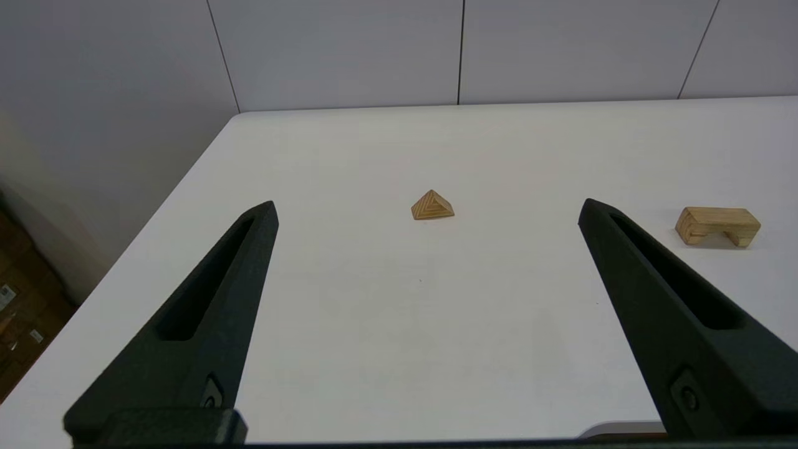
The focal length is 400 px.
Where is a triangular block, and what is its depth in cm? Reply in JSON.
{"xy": [431, 207], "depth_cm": 46.0}
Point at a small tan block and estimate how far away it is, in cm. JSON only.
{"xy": [702, 220], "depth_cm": 40.1}
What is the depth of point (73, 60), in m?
0.669
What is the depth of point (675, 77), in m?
0.693
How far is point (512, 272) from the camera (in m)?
0.397
